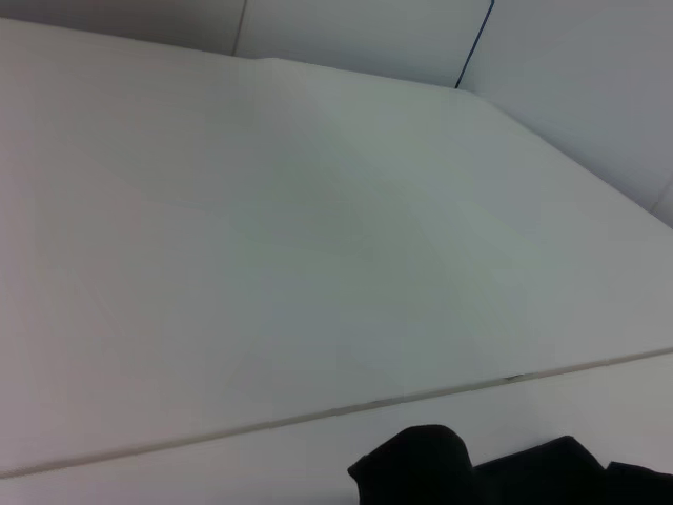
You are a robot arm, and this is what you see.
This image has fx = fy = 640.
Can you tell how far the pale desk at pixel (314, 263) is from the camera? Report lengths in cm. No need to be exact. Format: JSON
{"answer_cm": 48}
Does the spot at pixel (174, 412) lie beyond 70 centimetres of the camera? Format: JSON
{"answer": false}
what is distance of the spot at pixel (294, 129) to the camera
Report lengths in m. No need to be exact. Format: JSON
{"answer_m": 0.68}
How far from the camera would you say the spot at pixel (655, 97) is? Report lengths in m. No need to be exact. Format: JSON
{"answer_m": 0.84}
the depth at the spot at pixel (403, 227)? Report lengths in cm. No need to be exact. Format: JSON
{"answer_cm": 57}
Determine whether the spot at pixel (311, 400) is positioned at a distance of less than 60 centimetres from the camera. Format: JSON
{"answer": true}
